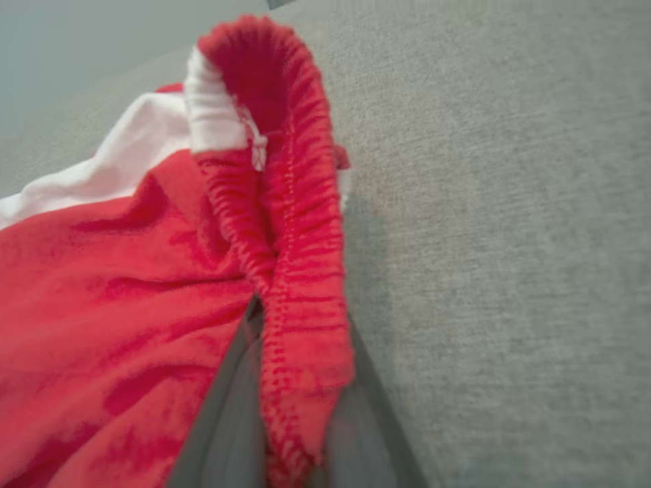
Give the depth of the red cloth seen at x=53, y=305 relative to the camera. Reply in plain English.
The red cloth seen at x=53, y=305 sits 12.2 cm from the camera.
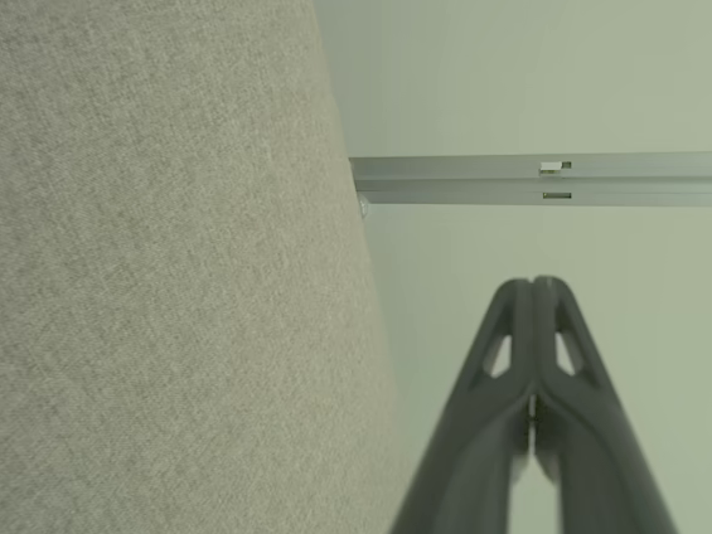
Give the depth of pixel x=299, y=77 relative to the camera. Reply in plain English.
Pixel x=299, y=77 sits 33.4 cm from the camera.
